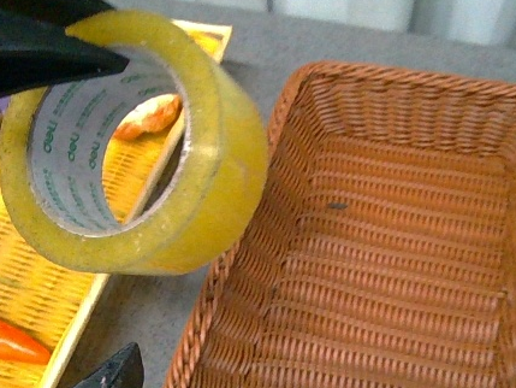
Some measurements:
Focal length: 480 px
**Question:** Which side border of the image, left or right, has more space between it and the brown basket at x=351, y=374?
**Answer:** left

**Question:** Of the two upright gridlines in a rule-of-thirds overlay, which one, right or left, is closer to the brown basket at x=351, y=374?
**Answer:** right

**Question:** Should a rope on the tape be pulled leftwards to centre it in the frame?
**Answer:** no

